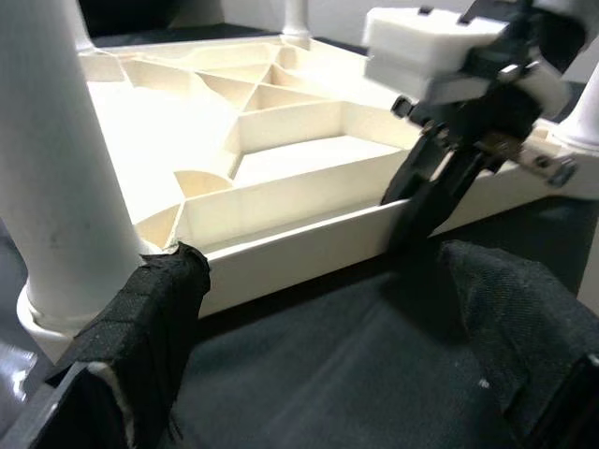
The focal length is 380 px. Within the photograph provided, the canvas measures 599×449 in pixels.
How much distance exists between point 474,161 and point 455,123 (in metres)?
0.026

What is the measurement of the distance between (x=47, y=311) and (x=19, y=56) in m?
0.091

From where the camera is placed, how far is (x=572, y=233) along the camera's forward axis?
259 mm

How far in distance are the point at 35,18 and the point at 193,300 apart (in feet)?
0.263

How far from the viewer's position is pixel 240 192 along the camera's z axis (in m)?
0.213

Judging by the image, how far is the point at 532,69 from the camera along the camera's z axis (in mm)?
144

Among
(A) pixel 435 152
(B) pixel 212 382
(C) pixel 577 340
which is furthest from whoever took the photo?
(A) pixel 435 152

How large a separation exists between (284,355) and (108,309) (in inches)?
4.80

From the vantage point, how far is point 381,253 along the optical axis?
0.764 feet

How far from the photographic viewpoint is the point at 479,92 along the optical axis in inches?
5.48

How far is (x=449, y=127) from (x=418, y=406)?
0.124 m

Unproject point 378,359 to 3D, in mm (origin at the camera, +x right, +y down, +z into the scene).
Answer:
(36, 62, 178)

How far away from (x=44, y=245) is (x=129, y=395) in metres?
0.084

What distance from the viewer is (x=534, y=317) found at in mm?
68

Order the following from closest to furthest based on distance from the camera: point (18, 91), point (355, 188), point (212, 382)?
point (18, 91)
point (212, 382)
point (355, 188)

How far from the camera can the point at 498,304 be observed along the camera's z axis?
3.09 inches

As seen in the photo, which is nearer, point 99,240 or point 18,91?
point 18,91

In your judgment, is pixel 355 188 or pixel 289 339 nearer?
pixel 289 339

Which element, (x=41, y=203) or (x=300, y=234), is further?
(x=300, y=234)

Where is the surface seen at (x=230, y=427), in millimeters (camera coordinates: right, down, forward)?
(-29, 81, 154)

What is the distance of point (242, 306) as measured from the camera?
0.660 ft

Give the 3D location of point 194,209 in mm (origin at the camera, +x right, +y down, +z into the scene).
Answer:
(-58, -9, 204)

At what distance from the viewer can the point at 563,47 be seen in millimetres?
164
